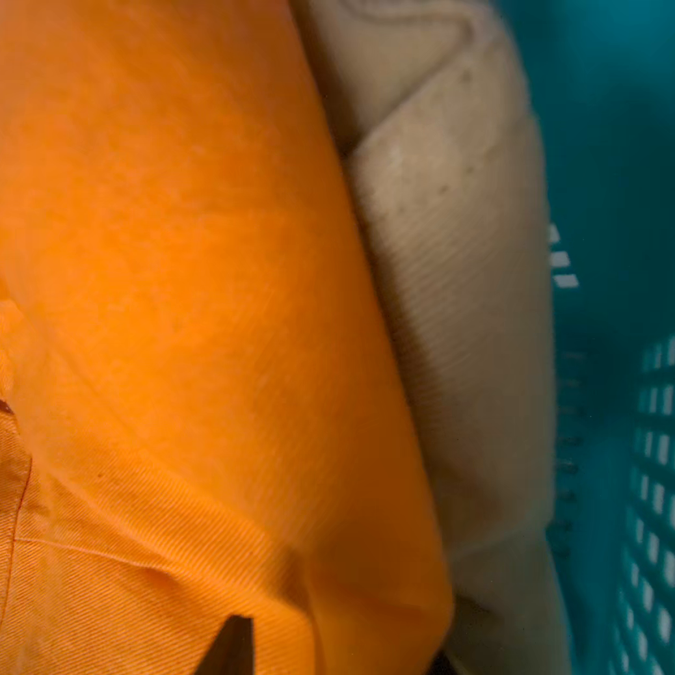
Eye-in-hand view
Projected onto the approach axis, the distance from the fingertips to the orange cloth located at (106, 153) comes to 2 cm.
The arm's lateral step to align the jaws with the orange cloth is 4 cm left.
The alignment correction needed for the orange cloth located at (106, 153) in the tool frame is 4 cm left and 9 cm up.
